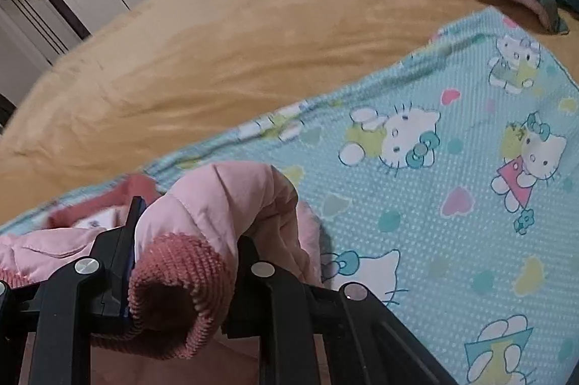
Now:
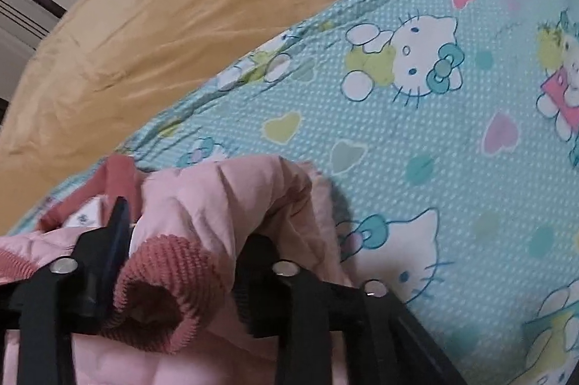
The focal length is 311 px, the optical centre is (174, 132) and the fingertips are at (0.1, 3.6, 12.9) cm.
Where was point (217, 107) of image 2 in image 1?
[235, 152]
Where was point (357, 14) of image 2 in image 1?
[362, 98]
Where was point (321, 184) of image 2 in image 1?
[312, 218]
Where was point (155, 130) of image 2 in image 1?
[175, 161]
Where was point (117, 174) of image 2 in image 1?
[140, 192]
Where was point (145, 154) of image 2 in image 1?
[162, 179]
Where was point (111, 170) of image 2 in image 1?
[134, 188]
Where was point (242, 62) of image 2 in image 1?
[261, 120]
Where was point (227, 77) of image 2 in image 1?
[248, 130]
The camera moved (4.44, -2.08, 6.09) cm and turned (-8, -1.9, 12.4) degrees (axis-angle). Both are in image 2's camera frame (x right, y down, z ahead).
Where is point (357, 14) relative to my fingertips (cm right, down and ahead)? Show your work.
In image 1: (362, 98)
Lens distortion: too large to triangulate
Depth by eye: about 25.4 cm
Right of the camera: about 18.2 cm
Down from the camera: about -11.7 cm
From the fingertips = (right, down, depth) - fingertips = (18.2, -11.7, 25.4) - (0.1, 3.6, 12.9) = (18.1, -15.3, 12.5) cm
If I closed now, would that point be between the fingertips? no
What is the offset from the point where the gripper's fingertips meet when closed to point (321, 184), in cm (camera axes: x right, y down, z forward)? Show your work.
In image 1: (312, 218)
Lens distortion: too large to triangulate
Depth by eye: about 18.6 cm
Right of the camera: about 9.6 cm
Down from the camera: about 3.4 cm
From the fingertips = (right, down, depth) - fingertips = (9.6, 3.4, 18.6) - (0.1, 3.6, 12.9) = (9.5, -0.2, 5.7) cm
If I closed now, would that point be between the fingertips? no
